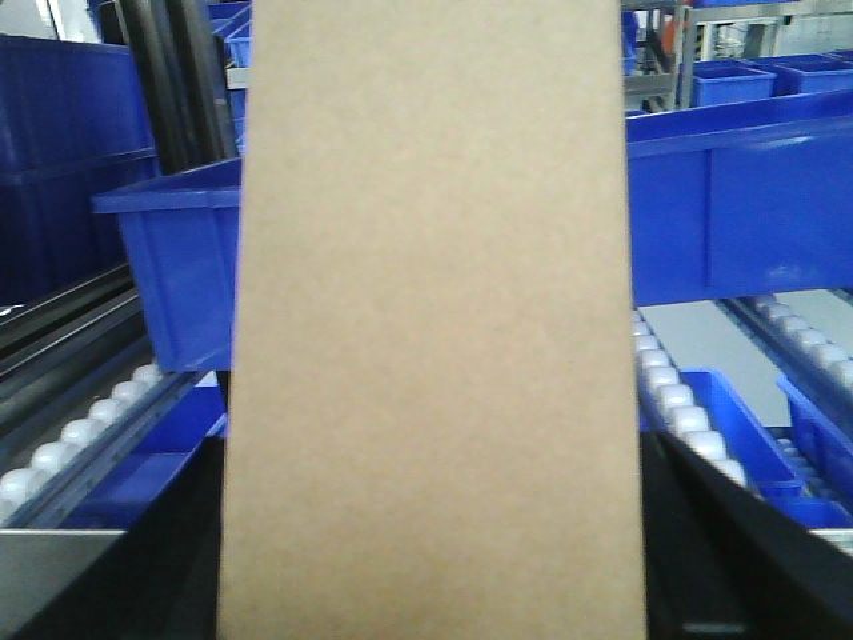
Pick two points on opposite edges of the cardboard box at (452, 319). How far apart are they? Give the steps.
Real size ≈ 4.7 cm
Edge pixels: (236, 319), (631, 319)
Size in the image = 631 − 236 = 395 px
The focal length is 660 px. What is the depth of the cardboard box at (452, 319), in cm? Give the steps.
Depth = focal length × real size ÷ size in the image = 660 × 4.7 ÷ 395 = 7.9 cm
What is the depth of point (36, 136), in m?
0.97
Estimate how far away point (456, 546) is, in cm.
7.8
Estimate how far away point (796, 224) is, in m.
0.60
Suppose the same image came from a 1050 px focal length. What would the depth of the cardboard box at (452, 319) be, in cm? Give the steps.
Depth = focal length × real size ÷ size in the image = 1050 × 4.7 ÷ 395 = 12.5 cm
